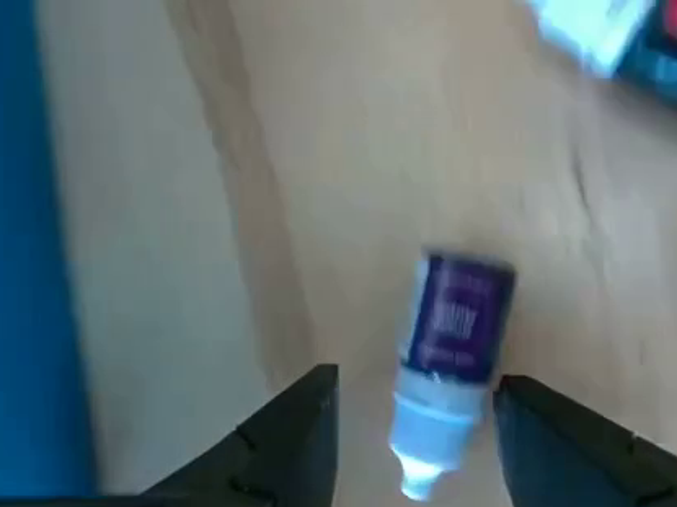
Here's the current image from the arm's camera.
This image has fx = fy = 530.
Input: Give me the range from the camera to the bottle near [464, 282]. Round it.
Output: 0.10 meters
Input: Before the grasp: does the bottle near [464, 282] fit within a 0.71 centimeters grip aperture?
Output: nope
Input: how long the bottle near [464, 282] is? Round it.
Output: 0.05 meters
